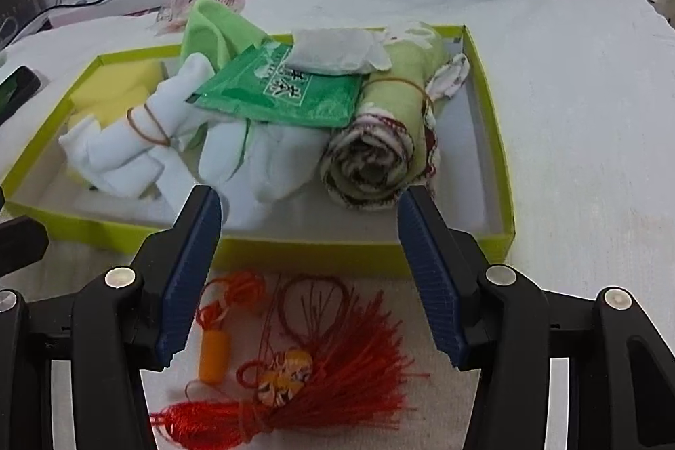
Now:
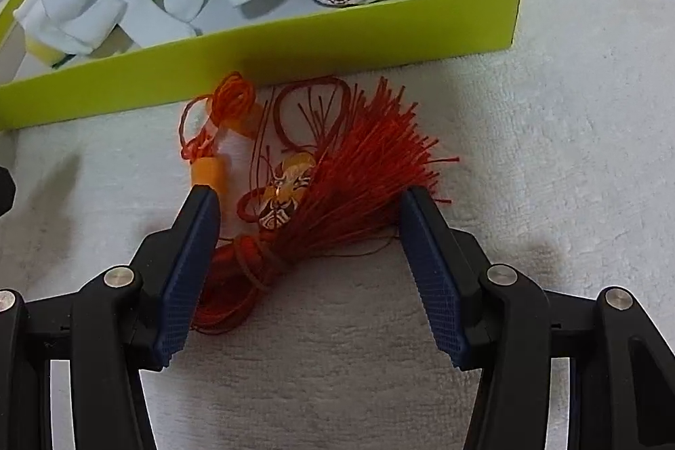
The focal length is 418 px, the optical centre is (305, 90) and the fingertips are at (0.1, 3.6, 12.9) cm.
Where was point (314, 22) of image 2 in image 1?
[324, 246]
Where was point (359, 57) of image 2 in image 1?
[360, 270]
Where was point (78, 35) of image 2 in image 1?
[116, 187]
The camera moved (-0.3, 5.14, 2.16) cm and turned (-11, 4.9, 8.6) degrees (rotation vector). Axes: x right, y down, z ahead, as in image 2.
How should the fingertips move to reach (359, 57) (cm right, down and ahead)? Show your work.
In image 1: (360, 270)
Lens distortion: too large to triangulate
Depth by eye ≈ 15.1 cm
Right of the camera = (x − centre x) × depth / focal length = (359 − 305) × 15.1 / 418 = 2.0 cm
Down from the camera = (y − centre y) × depth / focal length = (57 − 90) × 15.1 / 418 = -1.2 cm
From the fingertips = (right, down, depth) − fingertips = (2.0, -1.2, 15.1) − (0.1, 3.6, 12.9) = (1.9, -4.8, 2.2) cm
Between the fingers? no
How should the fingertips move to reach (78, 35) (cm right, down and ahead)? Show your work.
In image 1: (116, 187)
Lens distortion: too large to triangulate
Depth by eye ≈ 16.8 cm
Right of the camera ≈ -10.3 cm
Down from the camera ≈ -2.5 cm
From the fingertips = (right, down, depth) − fingertips = (-10.3, -2.5, 16.8) − (0.1, 3.6, 12.9) = (-10.4, -6.1, 3.9) cm
Between the fingers? no
